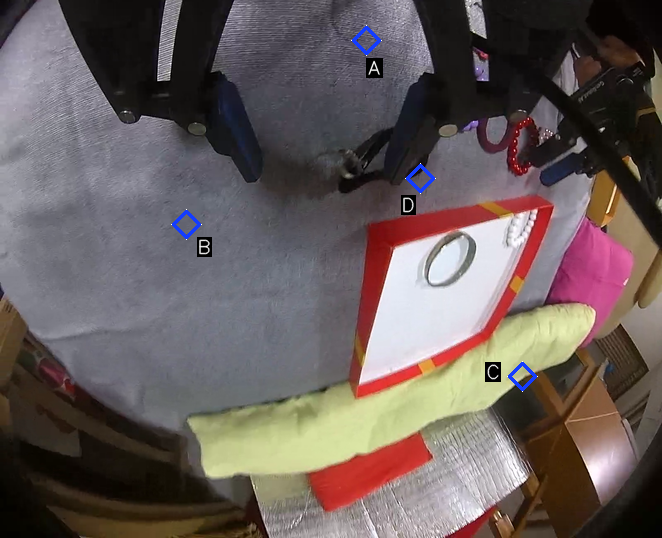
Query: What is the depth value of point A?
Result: About 10.5 centimetres.
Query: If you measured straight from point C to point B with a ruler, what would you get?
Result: About 80.5 centimetres.
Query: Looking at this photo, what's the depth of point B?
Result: About 13.7 centimetres.
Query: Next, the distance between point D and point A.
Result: About 10.2 centimetres.
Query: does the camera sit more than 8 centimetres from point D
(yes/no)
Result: Yes.
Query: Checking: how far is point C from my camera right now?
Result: About 47.3 centimetres.
